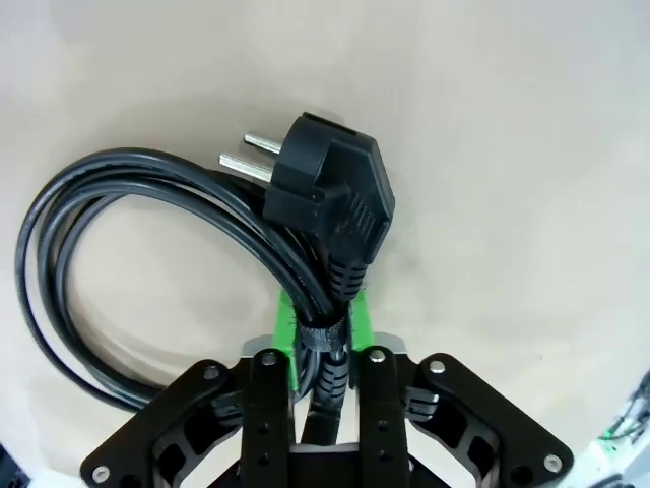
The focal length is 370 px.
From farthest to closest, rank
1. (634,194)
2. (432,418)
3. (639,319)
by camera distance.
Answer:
(639,319)
(634,194)
(432,418)

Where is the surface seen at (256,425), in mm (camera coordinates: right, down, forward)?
(-17, 44, 85)

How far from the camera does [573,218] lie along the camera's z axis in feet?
0.468

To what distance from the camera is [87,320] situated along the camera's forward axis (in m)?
0.159

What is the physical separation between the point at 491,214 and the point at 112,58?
0.160m

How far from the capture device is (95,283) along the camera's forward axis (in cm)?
14.9

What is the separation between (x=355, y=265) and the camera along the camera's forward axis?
0.128 meters

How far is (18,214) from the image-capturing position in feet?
0.428

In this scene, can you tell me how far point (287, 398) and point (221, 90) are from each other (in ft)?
0.331

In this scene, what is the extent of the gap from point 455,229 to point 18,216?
0.199 m

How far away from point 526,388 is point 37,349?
0.303 m

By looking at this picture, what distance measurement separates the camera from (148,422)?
84 millimetres

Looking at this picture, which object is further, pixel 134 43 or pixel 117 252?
pixel 117 252

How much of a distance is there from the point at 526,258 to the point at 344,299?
0.087 metres

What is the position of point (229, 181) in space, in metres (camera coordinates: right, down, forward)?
(-0.032, -0.023, 0.119)

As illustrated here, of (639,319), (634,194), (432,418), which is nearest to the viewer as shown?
(432,418)

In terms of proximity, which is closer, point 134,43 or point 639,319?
point 134,43

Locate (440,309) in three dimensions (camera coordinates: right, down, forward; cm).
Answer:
(5.3, 2.7, 16.1)

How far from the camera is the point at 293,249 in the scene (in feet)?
0.414

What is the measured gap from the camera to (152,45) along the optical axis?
0.348 feet

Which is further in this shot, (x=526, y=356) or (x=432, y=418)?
(x=526, y=356)

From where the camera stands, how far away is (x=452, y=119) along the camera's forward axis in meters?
0.123

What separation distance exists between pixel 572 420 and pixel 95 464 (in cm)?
30.8
